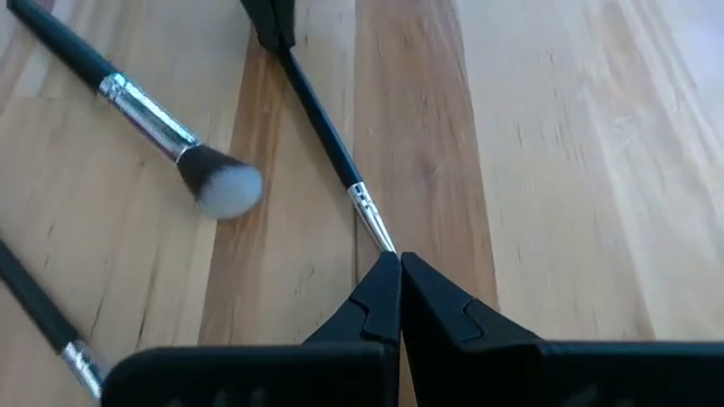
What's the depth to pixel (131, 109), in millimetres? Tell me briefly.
The z-distance from the camera to pixel (131, 109) is 115mm.
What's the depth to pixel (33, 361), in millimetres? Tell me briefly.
The z-distance from the camera to pixel (33, 361) is 93mm.
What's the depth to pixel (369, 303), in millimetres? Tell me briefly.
The z-distance from the camera to pixel (369, 303) is 72mm.
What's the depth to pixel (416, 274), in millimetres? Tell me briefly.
The z-distance from the camera to pixel (416, 274) is 89mm.
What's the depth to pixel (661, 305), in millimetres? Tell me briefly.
The z-distance from the camera to pixel (661, 305) is 112mm.
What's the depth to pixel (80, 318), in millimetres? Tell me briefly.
The z-distance from the camera to pixel (80, 318) is 98mm.
